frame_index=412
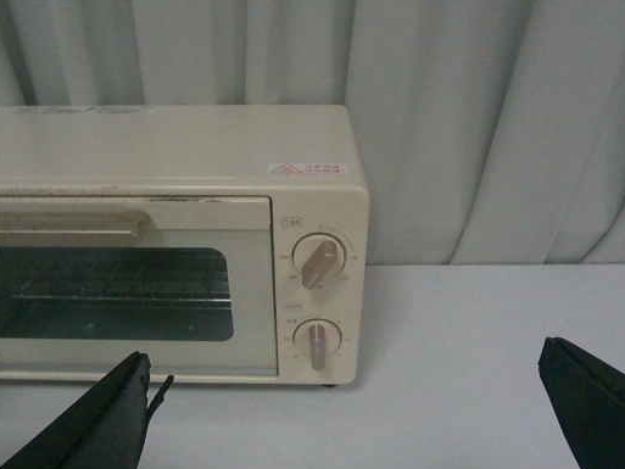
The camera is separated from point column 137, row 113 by 0.455 meters.
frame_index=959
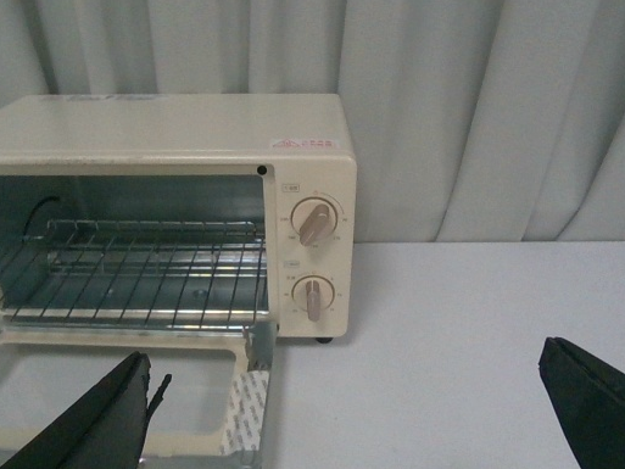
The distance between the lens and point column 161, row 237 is 0.528 meters.
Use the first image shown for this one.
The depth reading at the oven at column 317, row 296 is 0.352 meters.
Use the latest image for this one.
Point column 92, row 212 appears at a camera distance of 0.526 meters.
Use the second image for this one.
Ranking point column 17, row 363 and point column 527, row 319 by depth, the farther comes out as point column 527, row 319.
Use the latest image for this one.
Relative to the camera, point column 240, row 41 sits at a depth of 0.468 meters.
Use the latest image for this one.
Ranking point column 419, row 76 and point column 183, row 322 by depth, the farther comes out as point column 419, row 76.
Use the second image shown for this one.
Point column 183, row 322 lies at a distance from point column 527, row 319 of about 0.361 meters.
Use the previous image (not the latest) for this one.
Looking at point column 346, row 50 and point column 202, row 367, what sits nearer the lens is point column 202, row 367.
